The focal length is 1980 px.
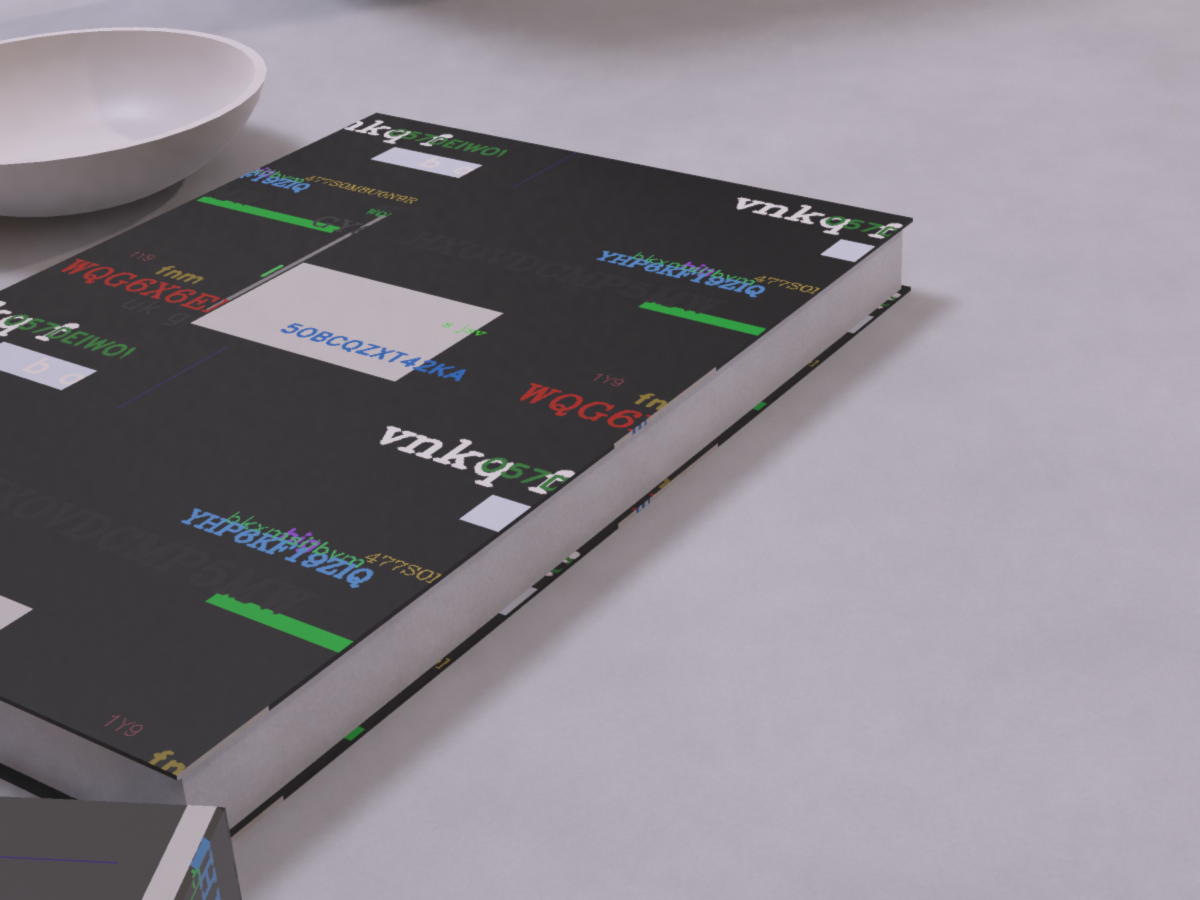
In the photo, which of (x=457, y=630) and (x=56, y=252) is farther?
(x=56, y=252)

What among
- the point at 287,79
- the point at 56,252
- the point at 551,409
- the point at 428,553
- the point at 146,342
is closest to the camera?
the point at 428,553

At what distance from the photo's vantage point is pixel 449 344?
407 millimetres

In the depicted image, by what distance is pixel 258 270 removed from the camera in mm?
445

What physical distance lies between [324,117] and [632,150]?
0.099m

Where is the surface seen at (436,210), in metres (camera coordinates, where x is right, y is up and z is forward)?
(-0.039, 0.057, 0.472)

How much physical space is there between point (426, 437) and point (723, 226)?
0.371 feet

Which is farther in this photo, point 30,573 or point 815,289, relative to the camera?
point 815,289

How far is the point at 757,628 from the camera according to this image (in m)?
0.344

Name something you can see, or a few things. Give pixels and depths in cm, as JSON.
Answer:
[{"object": "book", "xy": [365, 434], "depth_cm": 37.5}]

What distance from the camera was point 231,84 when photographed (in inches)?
22.22

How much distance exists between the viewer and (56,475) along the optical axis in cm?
36.7

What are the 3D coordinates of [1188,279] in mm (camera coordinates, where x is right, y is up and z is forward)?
(136, 40, 460)

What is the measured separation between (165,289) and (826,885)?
22.3 cm

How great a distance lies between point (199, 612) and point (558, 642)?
0.062 meters

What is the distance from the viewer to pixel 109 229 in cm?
52.0

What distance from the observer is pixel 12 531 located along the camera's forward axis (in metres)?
0.350

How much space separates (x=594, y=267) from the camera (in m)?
0.438
